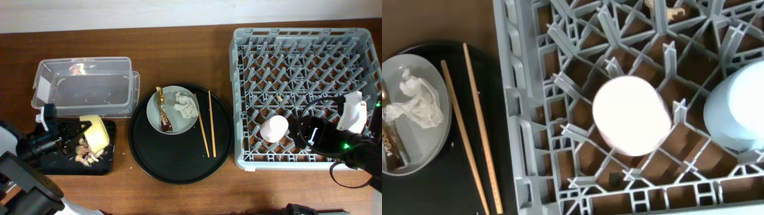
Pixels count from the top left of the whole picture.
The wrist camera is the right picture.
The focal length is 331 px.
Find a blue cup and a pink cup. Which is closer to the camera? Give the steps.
Blue cup: pixel (758, 101), depth ~ 25.1 cm
Pink cup: pixel (633, 115), depth ~ 28.6 cm
Depths: 25.1 < 28.6
Answer: blue cup
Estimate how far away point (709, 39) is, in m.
0.36
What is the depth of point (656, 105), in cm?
28.5
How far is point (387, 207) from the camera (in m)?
0.53
